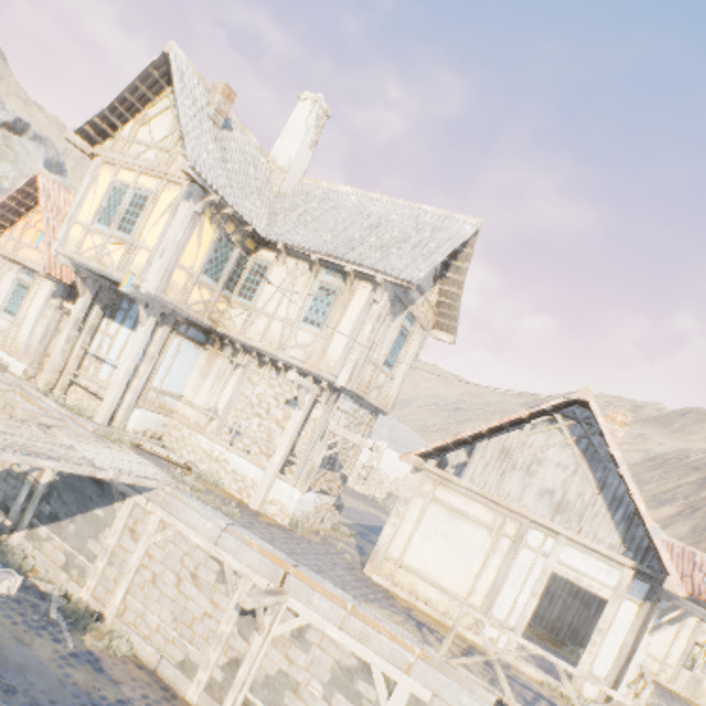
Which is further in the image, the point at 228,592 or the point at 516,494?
the point at 516,494

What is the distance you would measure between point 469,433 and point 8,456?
9382mm

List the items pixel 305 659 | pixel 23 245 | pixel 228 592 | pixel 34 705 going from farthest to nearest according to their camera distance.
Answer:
1. pixel 23 245
2. pixel 228 592
3. pixel 305 659
4. pixel 34 705

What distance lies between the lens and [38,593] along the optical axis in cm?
1255

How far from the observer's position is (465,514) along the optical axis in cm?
1411

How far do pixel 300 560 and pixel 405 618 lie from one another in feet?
8.32

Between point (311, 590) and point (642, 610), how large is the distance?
6790 mm

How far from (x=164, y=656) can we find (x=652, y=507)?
68.1m

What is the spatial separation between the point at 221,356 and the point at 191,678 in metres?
9.30

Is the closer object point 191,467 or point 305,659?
point 305,659

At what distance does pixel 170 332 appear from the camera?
56.1 feet

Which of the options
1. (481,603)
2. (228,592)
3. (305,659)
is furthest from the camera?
(481,603)

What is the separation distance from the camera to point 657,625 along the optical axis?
11942mm

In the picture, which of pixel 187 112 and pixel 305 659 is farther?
pixel 187 112

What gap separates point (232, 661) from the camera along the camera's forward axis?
1139cm

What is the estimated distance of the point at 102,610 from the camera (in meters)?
12.7

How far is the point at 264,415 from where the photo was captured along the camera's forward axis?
17026 millimetres

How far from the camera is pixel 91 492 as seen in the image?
45.5ft

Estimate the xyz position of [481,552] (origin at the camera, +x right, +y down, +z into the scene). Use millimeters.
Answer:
(2875, 4613, 13781)

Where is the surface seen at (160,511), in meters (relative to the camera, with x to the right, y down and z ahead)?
(-4.31, 3.53, 12.84)

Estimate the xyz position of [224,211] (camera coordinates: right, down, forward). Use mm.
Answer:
(-3441, -3660, 15951)

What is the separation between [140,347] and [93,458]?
16.2 ft

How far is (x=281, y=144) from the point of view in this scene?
2023cm
